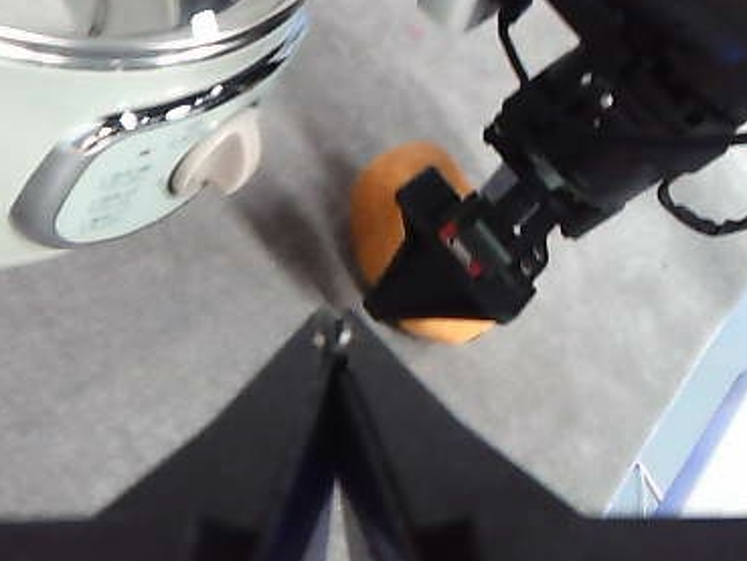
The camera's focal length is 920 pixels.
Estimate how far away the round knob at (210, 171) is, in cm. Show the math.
True size ≈ 3.3 cm
Edges: (181, 195), (258, 133)
Size in pixels = √((258 − 181)² + (195 − 133)²) = 99 px
Depth = focal length × true size ÷ size in pixels = 920 × 3.3 ÷ 99 = 30.7 cm
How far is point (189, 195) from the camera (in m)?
0.320
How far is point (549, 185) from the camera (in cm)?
35.3
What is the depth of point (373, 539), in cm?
9.2
